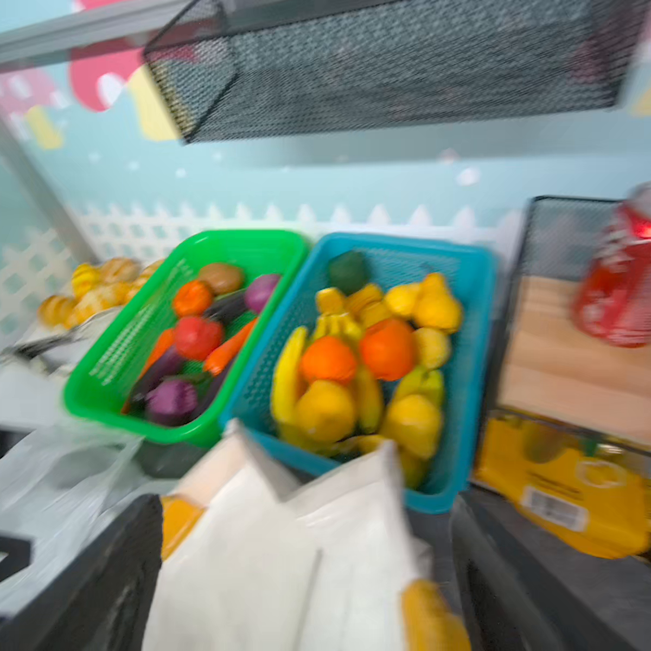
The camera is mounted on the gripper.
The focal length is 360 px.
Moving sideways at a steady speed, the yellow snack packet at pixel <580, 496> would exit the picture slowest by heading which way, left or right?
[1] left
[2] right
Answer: 1
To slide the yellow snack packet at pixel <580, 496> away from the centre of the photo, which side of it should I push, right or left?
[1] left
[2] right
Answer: 1
